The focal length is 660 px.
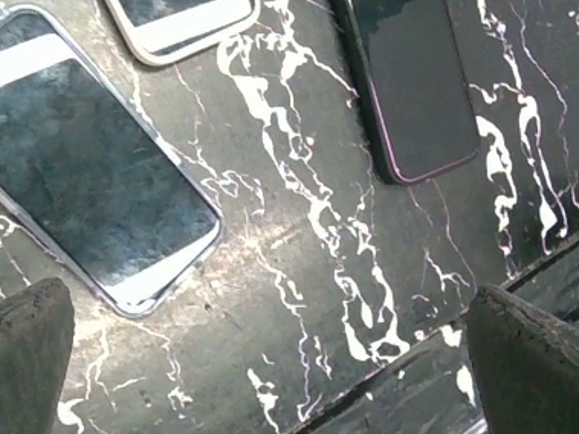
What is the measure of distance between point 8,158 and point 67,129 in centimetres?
3.0

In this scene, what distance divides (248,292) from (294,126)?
9.7cm

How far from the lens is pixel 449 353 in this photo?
435 millimetres

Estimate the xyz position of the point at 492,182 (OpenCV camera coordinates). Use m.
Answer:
(0.136, -0.023, 0.446)

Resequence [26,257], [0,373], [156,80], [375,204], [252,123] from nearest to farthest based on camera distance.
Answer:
[0,373]
[26,257]
[156,80]
[252,123]
[375,204]

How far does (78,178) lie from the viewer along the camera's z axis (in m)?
0.313

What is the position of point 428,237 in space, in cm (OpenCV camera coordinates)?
(8.8, 1.3, 42.1)

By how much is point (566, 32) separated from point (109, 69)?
1.088ft

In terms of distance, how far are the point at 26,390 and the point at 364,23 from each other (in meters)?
0.321

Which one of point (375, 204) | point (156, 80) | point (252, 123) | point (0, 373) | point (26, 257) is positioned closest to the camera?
point (0, 373)

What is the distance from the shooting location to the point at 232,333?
1.183ft

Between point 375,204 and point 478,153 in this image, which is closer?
point 375,204

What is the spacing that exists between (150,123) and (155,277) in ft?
0.260

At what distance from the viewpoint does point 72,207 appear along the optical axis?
1.023 ft

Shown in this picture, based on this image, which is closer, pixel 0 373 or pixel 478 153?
pixel 0 373

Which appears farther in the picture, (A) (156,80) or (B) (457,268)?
(B) (457,268)

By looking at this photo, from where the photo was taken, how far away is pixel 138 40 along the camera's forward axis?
1.071ft

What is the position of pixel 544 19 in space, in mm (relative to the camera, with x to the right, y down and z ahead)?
(180, -140, 469)

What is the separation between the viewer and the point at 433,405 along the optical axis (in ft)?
1.406

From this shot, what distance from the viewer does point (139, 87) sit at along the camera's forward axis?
1.104 ft

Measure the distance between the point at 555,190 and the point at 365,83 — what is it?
0.580 ft

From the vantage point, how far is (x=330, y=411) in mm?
396

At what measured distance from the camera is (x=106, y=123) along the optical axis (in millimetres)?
318
